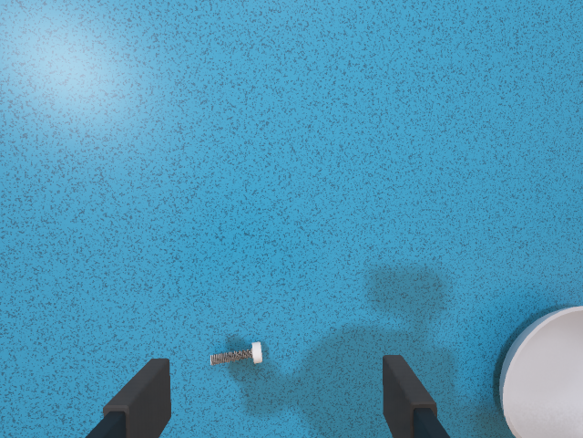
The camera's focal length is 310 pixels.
What depth would a depth sensor at the camera report for the bowl located at (546, 378)? Reply in plain English.
Answer: 229 millimetres.
Less than 300 millimetres from the camera: is that where the bolt located at (239, 355) is?
Answer: Yes.
The point at (315, 389) is how far from the camera? Reply in plain English.
Answer: That's 200 millimetres.
